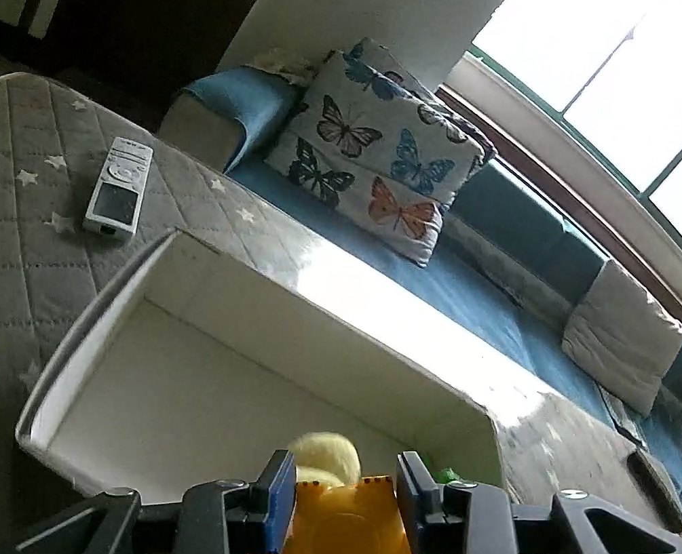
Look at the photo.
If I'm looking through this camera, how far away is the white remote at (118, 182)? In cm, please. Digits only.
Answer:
41.7
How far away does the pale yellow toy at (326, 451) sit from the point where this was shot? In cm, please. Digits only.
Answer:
26.6
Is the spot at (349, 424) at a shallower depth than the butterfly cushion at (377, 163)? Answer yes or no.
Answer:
Yes.
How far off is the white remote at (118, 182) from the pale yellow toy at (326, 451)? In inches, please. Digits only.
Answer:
12.0
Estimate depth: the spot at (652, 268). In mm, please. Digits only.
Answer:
2517
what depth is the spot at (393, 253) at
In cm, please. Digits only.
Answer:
156.0
